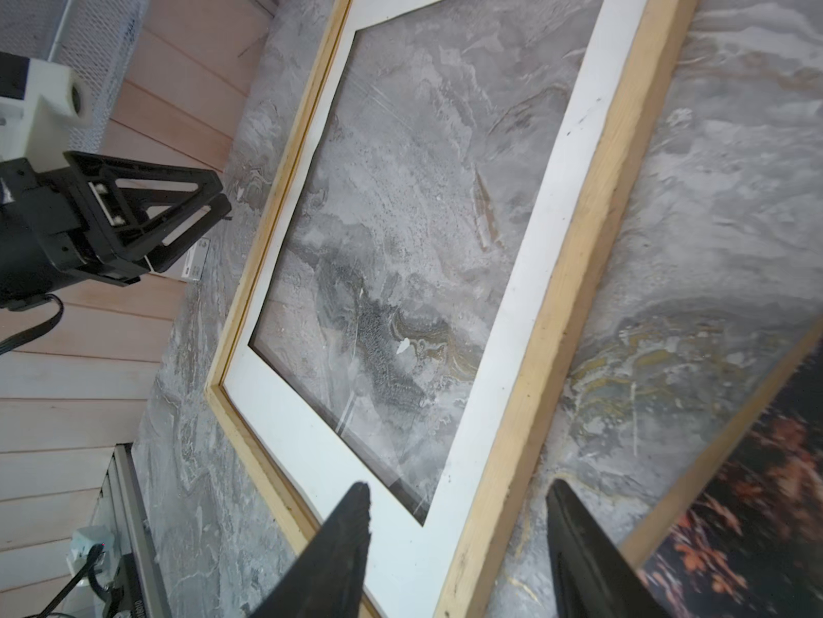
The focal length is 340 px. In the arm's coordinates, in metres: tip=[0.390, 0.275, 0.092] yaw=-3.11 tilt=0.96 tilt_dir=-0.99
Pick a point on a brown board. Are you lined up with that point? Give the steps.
Brown board: pixel (729, 442)
Going straight down, the gripper lands at: (555, 468)
Offset right in the image ~ 0.063 m
Offset up in the image ~ 0.012 m
Image right, in the arm's axes = (cos(yaw), sin(yaw)) = (cos(-3.11), sin(-3.11)) = (-1.000, -0.032)
Image up, in the arm's axes = (-sin(yaw), cos(yaw)) = (0.032, -1.000)
Move = offset right * image right + offset up * image up = 0.063 * (-1.000, -0.032) + 0.012 * (0.032, -1.000) = (-0.063, -0.014) m
New position = tip + move = (0.390, 0.275) + (-0.063, -0.014) = (0.327, 0.261) m
Length of the move = sqrt((-0.063)**2 + (-0.014)**2) = 0.065 m
Lined up (within 0.02 m)? 0.065 >= 0.02, so no
